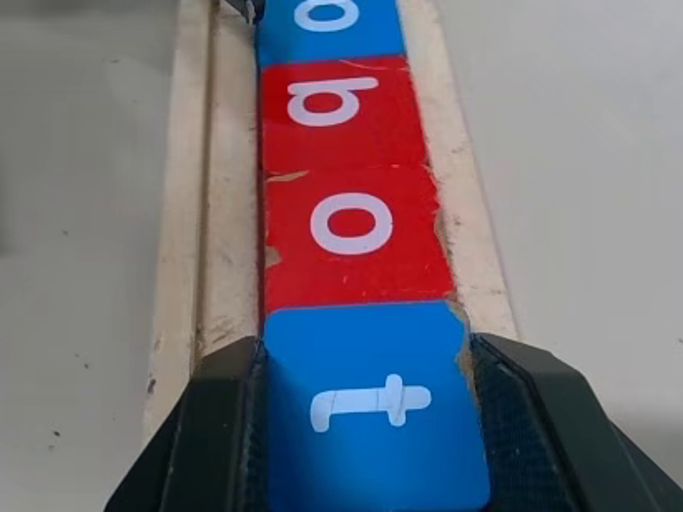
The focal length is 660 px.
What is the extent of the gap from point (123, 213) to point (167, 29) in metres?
0.06

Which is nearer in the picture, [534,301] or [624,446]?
[624,446]

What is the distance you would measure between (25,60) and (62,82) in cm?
1.5

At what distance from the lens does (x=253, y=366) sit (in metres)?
0.09

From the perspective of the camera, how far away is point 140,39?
0.527 ft

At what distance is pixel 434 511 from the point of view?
8.2 cm

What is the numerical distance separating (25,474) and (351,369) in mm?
54

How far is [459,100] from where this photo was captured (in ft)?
0.48

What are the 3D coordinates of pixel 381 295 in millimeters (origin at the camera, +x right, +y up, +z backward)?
(6, -6, -106)

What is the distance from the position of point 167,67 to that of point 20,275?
6.2 cm

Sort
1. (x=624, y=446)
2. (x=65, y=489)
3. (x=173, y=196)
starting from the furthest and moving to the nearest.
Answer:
(x=173, y=196) > (x=65, y=489) > (x=624, y=446)

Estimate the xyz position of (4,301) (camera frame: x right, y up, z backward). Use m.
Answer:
(-0.062, -0.008, -0.117)

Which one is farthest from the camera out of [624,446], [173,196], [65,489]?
[173,196]

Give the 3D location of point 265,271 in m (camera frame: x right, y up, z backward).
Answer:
(-0.013, -0.003, -0.109)

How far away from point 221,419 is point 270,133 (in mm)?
68

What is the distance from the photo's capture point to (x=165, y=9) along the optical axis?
167mm

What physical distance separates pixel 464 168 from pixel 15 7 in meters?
0.13

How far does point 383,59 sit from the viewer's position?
0.453 feet

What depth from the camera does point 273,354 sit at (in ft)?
0.31

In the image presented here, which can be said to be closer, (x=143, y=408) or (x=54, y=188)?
(x=143, y=408)

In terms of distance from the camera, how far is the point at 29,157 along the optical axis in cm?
13.9

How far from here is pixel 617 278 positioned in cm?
11.8

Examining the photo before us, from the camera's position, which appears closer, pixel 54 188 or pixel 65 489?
pixel 65 489
